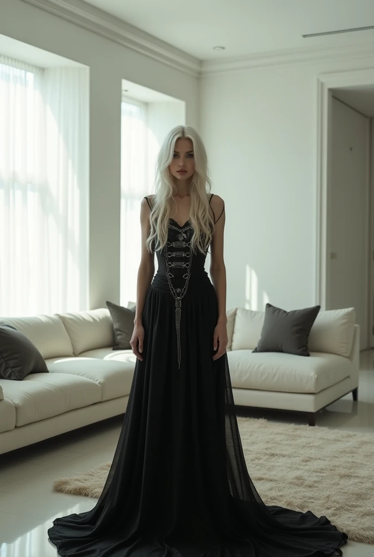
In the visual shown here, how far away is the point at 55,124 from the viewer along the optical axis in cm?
588

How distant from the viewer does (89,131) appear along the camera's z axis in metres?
5.96

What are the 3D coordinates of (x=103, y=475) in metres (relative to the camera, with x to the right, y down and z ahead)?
(-0.46, 1.07, 3.68)

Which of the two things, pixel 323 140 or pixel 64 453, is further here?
pixel 323 140

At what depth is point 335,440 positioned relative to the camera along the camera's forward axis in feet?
14.5

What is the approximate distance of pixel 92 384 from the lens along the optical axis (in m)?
4.52

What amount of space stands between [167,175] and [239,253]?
15.6 feet

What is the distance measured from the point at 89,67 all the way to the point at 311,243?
2918 mm

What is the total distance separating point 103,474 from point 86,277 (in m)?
2.61

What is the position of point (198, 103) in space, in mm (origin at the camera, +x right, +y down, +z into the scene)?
(136, -2038, 7816)

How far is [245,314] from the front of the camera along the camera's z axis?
233 inches

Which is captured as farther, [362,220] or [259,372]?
[362,220]

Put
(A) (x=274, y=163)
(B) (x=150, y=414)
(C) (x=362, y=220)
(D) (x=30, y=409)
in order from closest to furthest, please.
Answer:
1. (B) (x=150, y=414)
2. (D) (x=30, y=409)
3. (A) (x=274, y=163)
4. (C) (x=362, y=220)

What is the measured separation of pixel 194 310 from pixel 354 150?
244 inches

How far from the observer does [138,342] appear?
9.53 ft

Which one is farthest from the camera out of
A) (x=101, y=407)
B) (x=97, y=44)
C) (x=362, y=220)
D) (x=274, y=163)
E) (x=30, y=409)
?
(x=362, y=220)

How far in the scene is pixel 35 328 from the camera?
509 cm

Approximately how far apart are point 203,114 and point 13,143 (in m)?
2.92

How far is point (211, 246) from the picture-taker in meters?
2.97

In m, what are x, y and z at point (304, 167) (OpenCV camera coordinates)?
(1.25, -1.19, 7.20)

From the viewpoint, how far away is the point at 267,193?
7438mm

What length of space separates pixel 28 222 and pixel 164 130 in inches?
94.1

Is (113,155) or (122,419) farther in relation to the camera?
(113,155)
